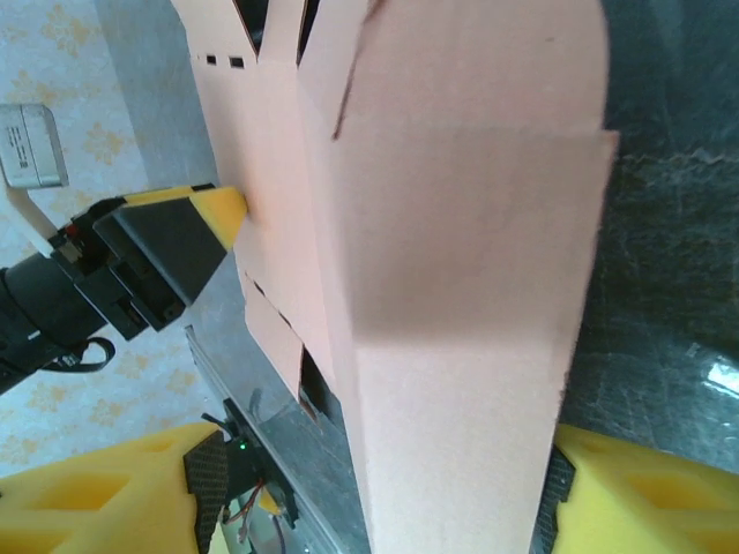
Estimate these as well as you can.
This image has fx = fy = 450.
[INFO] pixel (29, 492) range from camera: 6.4 centimeters.
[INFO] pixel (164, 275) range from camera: 23.4 centimeters.
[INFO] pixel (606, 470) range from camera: 6.9 centimeters.
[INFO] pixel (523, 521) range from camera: 8.5 centimeters.
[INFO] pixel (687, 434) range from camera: 10.3 centimeters.
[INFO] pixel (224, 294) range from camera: 45.3 centimeters.
